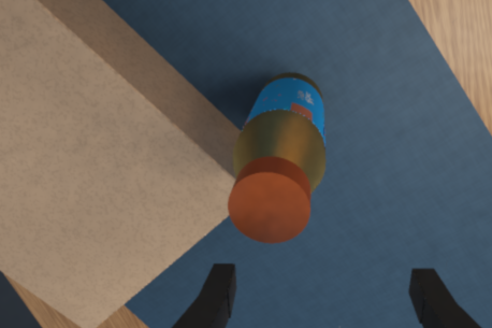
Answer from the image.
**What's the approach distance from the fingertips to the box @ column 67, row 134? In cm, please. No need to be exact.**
Roughly 8 centimetres.

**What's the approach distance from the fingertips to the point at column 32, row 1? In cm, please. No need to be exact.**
Roughly 8 centimetres.

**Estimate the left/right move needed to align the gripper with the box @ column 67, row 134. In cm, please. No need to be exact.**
14 centimetres to the left to line up with the box @ column 67, row 134.

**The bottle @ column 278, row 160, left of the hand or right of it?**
Confirmed: left.

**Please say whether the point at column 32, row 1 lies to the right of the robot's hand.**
no

